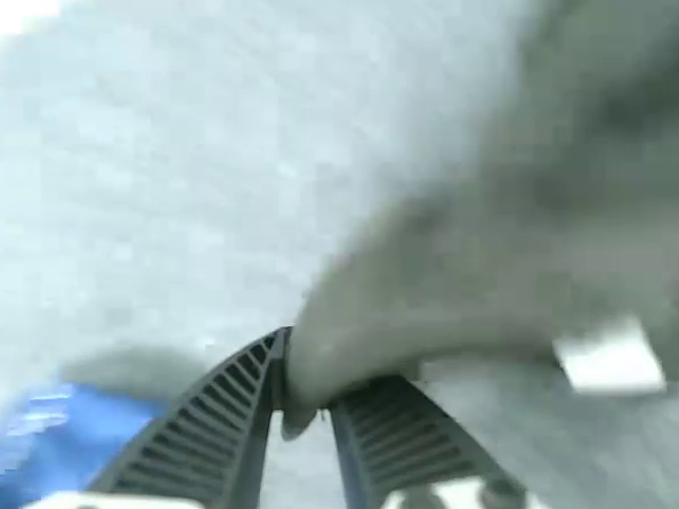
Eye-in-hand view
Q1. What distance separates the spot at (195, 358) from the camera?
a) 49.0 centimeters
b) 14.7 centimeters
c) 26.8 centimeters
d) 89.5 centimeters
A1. c) 26.8 centimeters

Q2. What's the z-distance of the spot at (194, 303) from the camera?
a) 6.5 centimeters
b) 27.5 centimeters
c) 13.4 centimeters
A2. b) 27.5 centimeters

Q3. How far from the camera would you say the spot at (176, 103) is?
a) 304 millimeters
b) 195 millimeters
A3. a) 304 millimeters

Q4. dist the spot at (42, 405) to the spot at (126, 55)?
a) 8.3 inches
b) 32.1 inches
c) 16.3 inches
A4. a) 8.3 inches

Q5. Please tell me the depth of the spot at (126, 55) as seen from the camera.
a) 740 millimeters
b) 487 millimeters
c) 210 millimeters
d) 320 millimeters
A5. d) 320 millimeters

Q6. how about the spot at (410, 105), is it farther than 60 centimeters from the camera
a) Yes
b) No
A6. b) No

